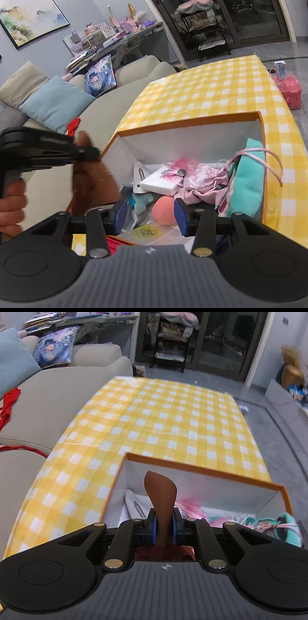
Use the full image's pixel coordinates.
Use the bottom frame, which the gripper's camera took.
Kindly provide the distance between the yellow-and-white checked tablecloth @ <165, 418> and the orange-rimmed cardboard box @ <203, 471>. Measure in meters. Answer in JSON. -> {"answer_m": 0.322}
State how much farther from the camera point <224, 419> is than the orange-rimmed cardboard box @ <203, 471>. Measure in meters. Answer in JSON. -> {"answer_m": 0.327}
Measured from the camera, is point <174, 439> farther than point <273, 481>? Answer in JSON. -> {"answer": false}
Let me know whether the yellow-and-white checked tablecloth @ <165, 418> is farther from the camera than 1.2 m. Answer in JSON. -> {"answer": false}
